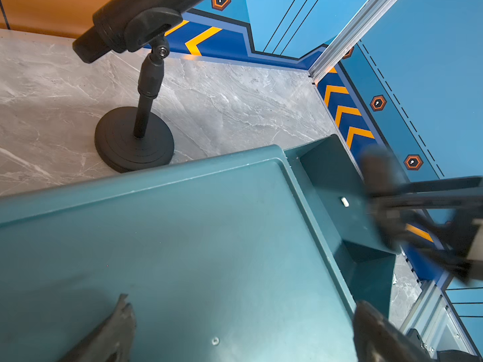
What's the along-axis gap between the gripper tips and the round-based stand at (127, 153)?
25.8 cm

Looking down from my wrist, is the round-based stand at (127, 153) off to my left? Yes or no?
Yes

